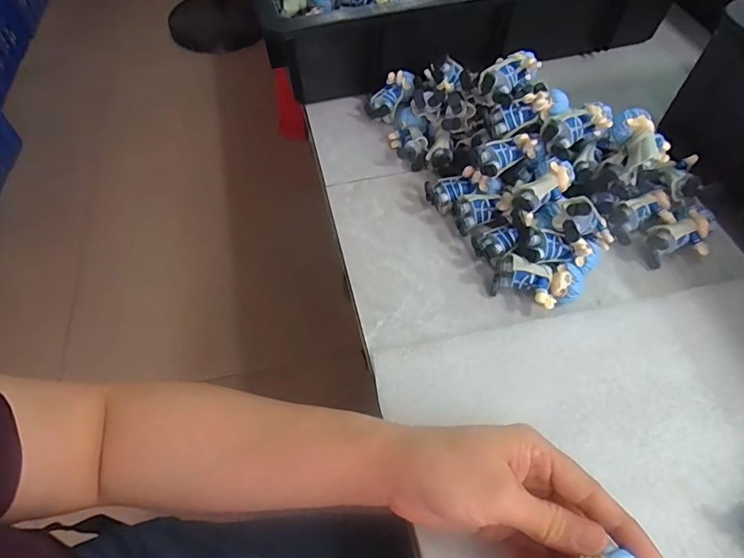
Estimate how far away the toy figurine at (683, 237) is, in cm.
36.9
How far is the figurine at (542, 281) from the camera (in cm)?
34.7
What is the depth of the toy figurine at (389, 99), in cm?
46.1
